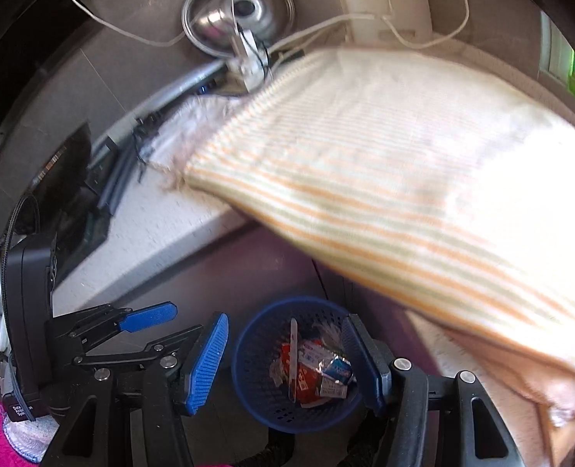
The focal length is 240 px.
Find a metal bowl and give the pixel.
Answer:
(238,16)

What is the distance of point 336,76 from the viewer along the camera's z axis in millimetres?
304

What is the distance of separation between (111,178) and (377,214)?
0.381 meters

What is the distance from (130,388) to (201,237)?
0.638ft

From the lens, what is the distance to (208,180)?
0.230 metres

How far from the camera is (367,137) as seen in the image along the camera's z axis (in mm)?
212

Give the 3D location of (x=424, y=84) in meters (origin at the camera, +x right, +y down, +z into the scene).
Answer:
(0.199, -0.223, 0.254)

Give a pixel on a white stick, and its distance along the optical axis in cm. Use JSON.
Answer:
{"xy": [292, 356], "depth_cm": 47.8}

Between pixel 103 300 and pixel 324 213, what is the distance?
300mm

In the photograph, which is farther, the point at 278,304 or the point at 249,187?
the point at 278,304

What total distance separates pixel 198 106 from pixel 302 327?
520 mm

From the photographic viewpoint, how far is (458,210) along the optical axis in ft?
0.448

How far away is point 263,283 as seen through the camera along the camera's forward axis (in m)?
0.412

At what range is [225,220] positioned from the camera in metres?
0.238

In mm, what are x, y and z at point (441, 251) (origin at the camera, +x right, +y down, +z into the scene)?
(97, 9, 127)

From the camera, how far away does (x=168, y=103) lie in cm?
37.5

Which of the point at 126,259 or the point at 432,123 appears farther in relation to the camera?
the point at 126,259

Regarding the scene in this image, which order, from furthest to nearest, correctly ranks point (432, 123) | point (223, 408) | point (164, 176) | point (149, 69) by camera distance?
point (223, 408), point (149, 69), point (164, 176), point (432, 123)

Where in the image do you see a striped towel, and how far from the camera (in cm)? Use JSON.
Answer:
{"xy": [396, 186], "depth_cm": 17.1}

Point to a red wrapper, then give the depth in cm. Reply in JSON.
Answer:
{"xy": [306, 379], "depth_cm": 46.8}

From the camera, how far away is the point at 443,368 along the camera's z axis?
10.9cm
